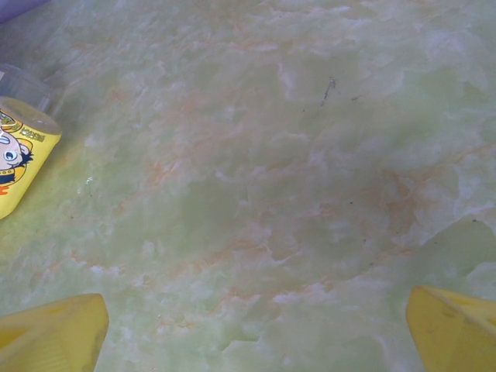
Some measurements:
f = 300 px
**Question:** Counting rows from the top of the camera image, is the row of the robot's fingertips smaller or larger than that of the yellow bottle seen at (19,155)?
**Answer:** larger

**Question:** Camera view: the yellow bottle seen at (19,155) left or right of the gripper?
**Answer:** left

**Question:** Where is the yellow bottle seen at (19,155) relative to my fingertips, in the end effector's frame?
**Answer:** 23.8 centimetres left, 2.7 centimetres down, 22.1 centimetres forward

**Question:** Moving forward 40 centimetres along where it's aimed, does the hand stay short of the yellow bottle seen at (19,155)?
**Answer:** no

